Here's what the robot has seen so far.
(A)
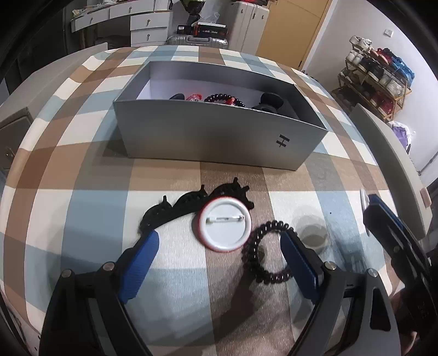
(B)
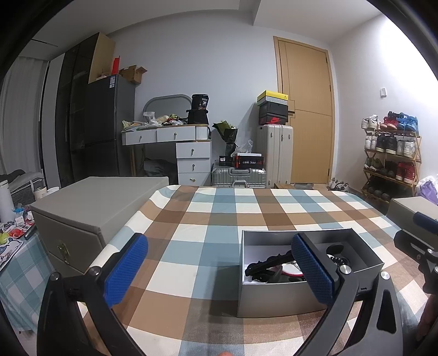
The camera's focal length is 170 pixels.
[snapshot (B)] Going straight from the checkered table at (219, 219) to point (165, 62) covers 227.2 cm.
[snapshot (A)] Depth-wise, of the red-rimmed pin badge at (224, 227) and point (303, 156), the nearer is the red-rimmed pin badge at (224, 227).
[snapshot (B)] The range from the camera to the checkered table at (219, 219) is 38.1 cm.
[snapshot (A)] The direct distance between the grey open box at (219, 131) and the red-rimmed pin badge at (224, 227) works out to 7.3 cm.
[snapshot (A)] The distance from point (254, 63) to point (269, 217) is 43.8 cm.
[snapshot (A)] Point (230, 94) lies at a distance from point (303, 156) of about 11.5 cm.
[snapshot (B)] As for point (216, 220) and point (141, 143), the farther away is point (141, 143).
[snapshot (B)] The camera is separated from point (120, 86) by 139.1 cm.
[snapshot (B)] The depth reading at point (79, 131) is 151.1 cm.
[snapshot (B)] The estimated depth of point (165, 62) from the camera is 169.0 cm.
